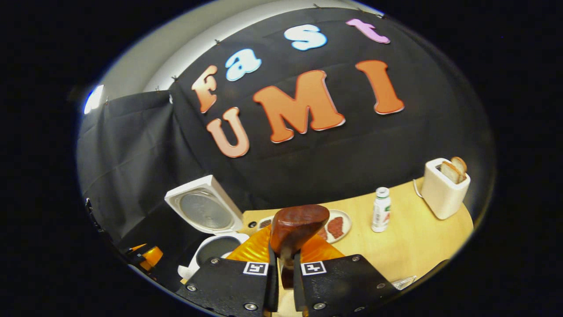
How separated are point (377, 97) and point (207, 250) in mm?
991

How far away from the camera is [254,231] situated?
64.6 cm

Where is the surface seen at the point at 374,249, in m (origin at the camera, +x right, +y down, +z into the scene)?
(0.291, 0.316, 0.288)

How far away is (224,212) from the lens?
1.241 ft

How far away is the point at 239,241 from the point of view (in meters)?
0.394

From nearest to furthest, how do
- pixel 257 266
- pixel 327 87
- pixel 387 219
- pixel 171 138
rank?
pixel 257 266 → pixel 387 219 → pixel 327 87 → pixel 171 138

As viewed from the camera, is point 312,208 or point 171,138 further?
point 171,138

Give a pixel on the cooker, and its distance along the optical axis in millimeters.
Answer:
[206,211], 379 millimeters

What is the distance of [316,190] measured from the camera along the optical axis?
0.754 m

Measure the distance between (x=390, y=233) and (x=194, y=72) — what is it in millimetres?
1493

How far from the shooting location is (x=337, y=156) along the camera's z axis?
2.103 feet

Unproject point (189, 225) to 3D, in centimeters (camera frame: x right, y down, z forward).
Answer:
(-64.2, 49.8, 72.9)

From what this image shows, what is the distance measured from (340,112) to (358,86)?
172 millimetres

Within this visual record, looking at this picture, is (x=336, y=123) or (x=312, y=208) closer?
(x=312, y=208)

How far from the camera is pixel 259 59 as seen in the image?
54.2 centimetres

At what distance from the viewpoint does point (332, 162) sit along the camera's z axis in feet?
2.159

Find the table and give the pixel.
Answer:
(413,247)

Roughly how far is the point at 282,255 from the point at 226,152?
88.6cm

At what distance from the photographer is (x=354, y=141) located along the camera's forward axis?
0.584 metres
